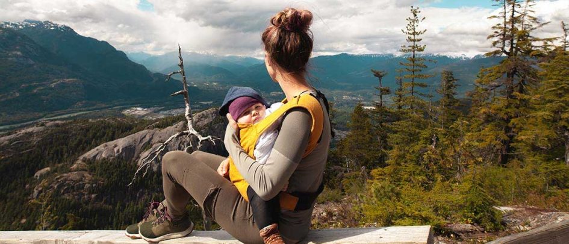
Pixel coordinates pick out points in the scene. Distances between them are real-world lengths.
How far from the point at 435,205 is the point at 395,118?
22.1 metres

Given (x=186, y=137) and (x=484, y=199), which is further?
(x=186, y=137)

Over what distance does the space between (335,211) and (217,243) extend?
6.94 metres

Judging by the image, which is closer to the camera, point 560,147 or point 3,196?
point 560,147

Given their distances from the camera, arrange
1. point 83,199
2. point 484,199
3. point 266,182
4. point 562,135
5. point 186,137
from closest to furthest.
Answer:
point 266,182 < point 484,199 < point 186,137 < point 562,135 < point 83,199

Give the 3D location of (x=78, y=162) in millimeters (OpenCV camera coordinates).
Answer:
(-52217, 10382, 76812)

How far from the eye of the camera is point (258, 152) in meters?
1.93

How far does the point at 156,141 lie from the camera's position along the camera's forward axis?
226 feet

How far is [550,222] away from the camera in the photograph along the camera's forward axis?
486 cm

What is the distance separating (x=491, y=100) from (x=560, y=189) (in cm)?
1519

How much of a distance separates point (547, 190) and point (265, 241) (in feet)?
33.8

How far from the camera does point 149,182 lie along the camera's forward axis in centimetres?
7006

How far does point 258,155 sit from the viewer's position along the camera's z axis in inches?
76.4

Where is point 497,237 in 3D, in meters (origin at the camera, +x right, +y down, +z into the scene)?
(3.17, 1.71, 4.51)

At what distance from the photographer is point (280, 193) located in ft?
6.85

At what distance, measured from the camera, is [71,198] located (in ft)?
213

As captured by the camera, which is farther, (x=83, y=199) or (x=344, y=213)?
(x=83, y=199)

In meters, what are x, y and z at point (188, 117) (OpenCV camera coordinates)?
(-2.15, -0.11, 6.76)

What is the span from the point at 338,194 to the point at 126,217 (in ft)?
207

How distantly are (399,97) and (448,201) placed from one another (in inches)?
828

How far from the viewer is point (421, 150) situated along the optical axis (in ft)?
60.3

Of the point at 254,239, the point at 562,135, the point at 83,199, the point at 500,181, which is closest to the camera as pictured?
the point at 254,239

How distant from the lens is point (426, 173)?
12.2 meters
